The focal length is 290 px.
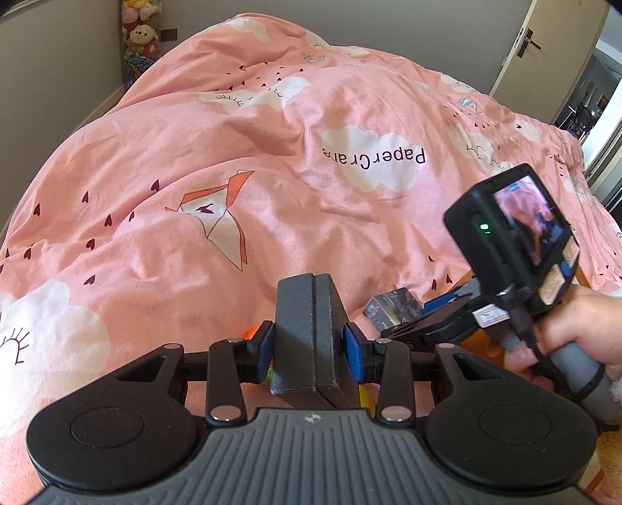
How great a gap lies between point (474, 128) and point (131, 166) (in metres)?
0.71

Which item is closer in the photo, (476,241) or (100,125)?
(476,241)

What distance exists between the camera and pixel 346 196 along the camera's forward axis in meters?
0.38

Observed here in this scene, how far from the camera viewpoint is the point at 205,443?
0.05m

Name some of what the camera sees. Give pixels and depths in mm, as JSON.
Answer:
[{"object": "grey case", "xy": [307, 330], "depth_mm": 133}]

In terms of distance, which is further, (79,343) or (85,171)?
(85,171)

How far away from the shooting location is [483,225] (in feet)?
0.41

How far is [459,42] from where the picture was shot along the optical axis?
1.35 meters

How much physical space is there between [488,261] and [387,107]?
40.9 cm

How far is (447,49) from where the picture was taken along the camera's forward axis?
1.41 metres

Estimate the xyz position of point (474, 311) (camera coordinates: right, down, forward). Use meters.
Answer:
(0.098, 0.031, 0.154)

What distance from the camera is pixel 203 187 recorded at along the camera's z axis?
11.76 inches

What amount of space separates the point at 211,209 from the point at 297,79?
35.2 centimetres

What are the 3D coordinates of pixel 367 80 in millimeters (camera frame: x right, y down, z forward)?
(106, -340, 469)

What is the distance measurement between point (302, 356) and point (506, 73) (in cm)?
234.7

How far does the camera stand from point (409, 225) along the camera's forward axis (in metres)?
0.41

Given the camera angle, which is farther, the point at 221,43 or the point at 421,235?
the point at 221,43

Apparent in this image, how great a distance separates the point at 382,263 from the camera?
34.1 cm
